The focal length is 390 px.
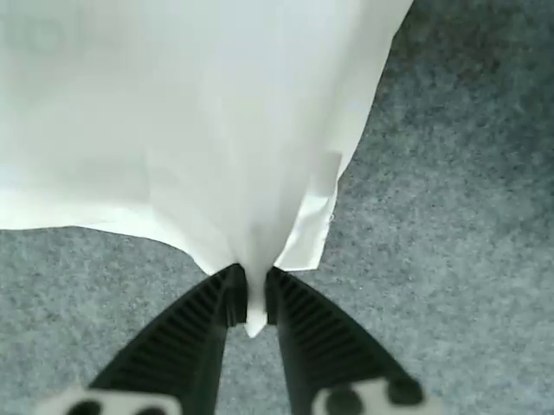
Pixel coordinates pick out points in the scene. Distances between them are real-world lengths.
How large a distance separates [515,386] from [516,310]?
0.052m

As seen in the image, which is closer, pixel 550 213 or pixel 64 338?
pixel 550 213

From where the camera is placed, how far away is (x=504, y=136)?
6.29 inches

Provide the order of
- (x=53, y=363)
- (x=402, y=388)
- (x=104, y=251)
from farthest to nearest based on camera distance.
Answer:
(x=53, y=363) > (x=104, y=251) > (x=402, y=388)

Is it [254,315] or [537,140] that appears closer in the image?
[254,315]

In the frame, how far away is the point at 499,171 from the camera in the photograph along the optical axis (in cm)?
16.5

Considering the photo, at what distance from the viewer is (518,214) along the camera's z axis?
0.172m

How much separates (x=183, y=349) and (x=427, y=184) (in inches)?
4.86

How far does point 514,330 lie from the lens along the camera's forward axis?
0.640ft

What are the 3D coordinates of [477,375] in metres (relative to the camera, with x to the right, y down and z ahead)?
(0.107, 0.088, 0.208)

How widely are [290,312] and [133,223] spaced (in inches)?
3.37

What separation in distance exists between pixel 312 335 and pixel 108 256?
0.387 ft

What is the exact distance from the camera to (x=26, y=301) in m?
0.187

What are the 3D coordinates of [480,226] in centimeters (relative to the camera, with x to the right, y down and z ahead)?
(9.1, 0.7, 17.5)

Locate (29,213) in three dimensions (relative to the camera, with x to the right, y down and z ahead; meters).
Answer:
(-0.098, 0.001, 0.156)

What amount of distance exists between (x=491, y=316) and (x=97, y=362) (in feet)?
0.654

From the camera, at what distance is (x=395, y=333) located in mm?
198

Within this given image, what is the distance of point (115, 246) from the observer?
0.176m

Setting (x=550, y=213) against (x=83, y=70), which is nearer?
(x=83, y=70)

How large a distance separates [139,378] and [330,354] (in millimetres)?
42

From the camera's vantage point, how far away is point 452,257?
0.594 ft

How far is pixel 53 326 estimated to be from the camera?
0.633ft

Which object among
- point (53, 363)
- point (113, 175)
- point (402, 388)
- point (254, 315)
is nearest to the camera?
point (402, 388)
